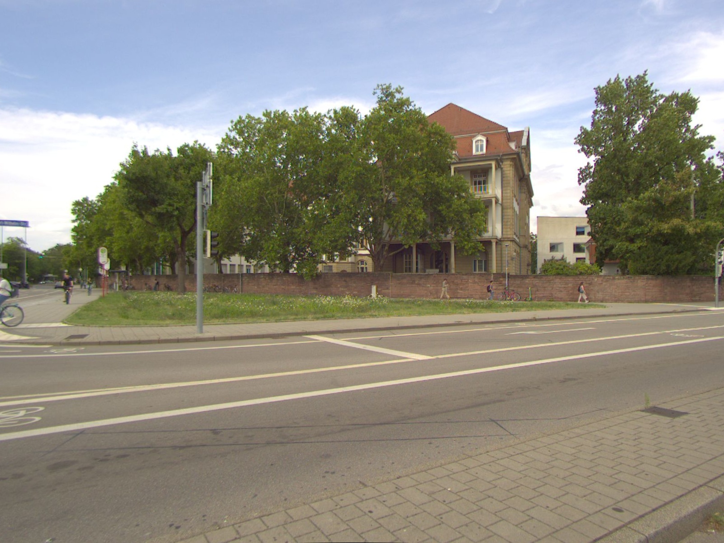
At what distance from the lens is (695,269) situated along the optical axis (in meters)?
41.5

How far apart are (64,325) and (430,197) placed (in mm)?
31031

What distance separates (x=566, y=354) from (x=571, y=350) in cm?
68

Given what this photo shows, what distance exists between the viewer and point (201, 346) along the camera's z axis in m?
11.2

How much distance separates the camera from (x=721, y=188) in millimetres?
38397

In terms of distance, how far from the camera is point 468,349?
1046cm

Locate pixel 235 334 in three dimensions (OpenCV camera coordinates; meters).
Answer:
(-3.92, 1.87, 13.72)

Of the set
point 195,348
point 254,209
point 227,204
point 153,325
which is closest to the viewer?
point 195,348

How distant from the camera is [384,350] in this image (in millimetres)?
10439

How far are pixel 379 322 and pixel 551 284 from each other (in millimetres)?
26326

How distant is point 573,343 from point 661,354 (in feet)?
7.00

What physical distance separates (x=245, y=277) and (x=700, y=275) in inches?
1796

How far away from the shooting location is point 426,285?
40.8 metres

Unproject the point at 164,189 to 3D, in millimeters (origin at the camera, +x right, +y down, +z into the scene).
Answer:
(-12554, -4983, 28188)

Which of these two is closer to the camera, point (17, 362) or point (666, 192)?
point (17, 362)

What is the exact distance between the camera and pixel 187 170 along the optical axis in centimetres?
3055

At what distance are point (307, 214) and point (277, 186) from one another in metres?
11.6

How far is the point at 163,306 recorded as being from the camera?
801 inches

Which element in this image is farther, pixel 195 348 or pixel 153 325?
pixel 153 325

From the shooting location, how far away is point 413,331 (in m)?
14.8

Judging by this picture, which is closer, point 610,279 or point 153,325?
point 153,325

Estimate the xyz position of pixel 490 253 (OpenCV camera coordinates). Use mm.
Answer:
(13851, -1857, 48285)

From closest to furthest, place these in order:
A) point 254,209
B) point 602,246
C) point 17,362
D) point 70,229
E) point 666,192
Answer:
point 17,362 → point 666,192 → point 254,209 → point 70,229 → point 602,246
